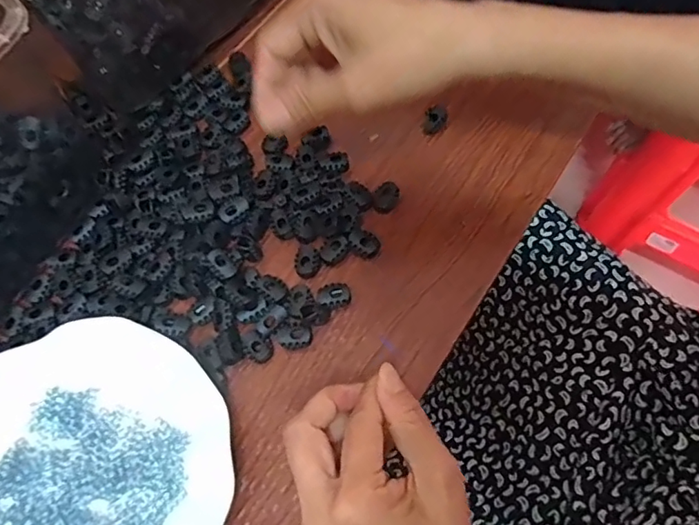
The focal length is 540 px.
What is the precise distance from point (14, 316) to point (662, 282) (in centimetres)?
92.2

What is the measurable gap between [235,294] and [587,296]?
316 millimetres

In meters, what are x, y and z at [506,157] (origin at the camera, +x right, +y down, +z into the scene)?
(0.117, -0.078, 0.393)

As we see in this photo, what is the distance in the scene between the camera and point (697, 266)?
777 millimetres

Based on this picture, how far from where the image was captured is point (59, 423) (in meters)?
0.344

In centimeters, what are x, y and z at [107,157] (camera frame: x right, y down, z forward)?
(-18.3, -8.0, 41.8)

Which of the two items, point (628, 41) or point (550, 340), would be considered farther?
point (550, 340)

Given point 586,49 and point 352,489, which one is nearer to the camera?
point 352,489

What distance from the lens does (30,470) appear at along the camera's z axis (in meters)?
0.334

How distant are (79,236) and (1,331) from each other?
3.13 inches

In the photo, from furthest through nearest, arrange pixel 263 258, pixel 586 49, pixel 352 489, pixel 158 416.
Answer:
pixel 263 258 > pixel 158 416 > pixel 586 49 > pixel 352 489

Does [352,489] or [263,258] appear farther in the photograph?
[263,258]

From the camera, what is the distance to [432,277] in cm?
37.1

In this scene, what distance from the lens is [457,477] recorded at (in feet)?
0.876

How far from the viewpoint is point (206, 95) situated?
438mm

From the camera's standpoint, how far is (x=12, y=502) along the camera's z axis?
32.5cm

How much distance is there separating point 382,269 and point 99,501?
0.724 ft

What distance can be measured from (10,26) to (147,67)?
0.430 feet

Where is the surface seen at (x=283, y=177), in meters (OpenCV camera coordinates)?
(-0.048, -0.063, 0.402)

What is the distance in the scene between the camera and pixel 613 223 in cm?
80.8

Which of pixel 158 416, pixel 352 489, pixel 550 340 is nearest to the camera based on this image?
pixel 352 489

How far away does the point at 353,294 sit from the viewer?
0.369 m

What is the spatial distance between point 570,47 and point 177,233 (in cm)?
28.0
